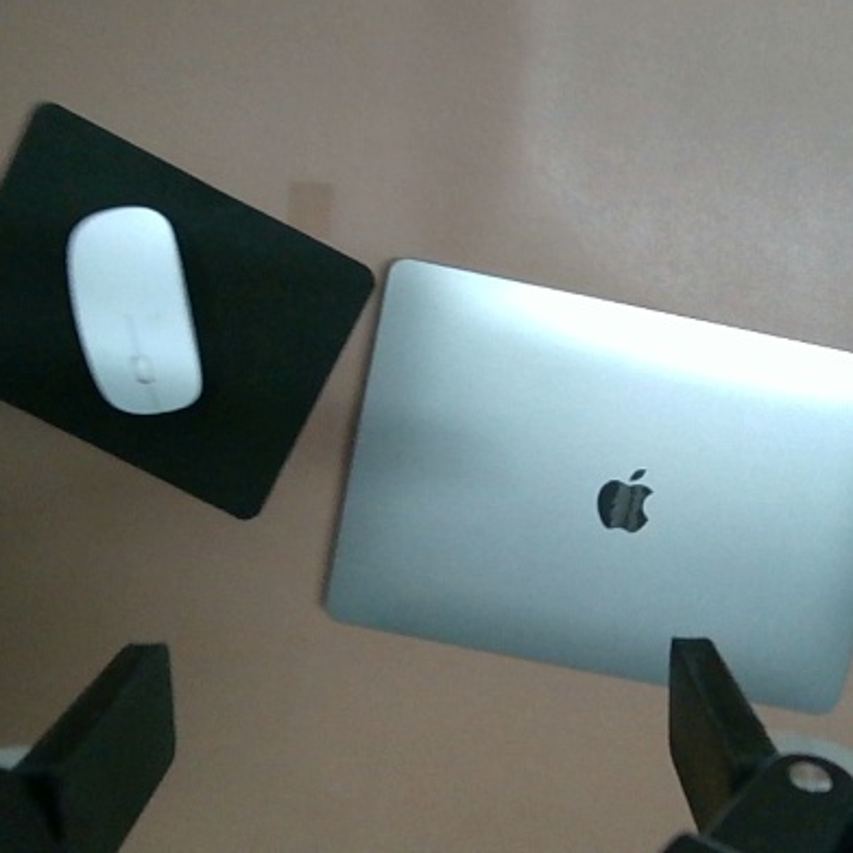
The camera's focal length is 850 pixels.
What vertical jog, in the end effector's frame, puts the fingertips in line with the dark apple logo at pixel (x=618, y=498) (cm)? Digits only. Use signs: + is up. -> -5
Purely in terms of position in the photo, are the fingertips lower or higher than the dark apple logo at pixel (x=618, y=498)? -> lower
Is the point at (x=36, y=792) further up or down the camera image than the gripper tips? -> down
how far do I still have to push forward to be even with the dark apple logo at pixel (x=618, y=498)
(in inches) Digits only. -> 12
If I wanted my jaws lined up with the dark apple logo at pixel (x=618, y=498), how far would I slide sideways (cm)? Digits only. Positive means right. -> 9
